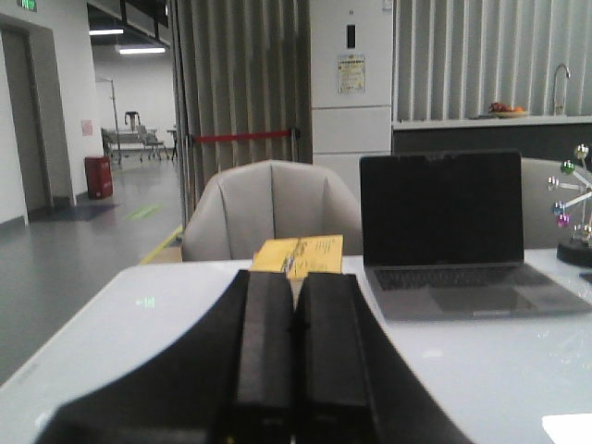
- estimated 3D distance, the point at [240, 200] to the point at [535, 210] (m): 0.716
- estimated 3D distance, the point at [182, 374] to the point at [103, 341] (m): 0.622
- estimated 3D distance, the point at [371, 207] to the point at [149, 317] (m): 0.426
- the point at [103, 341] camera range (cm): 62.1
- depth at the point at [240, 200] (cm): 118.6
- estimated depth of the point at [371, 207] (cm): 84.3
